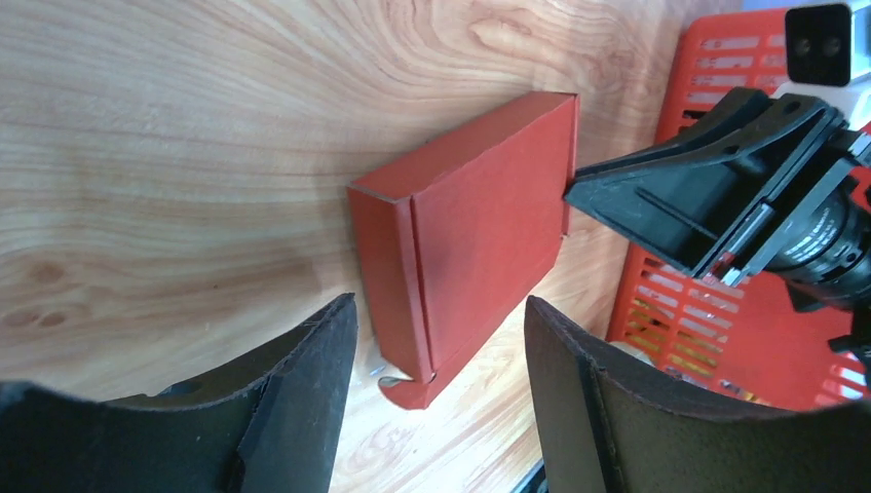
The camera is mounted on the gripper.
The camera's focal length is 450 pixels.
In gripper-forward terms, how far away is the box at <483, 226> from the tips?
3.5 centimetres in the pointing direction.
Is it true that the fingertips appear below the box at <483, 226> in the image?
Yes.
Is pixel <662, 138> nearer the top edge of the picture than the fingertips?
Yes.
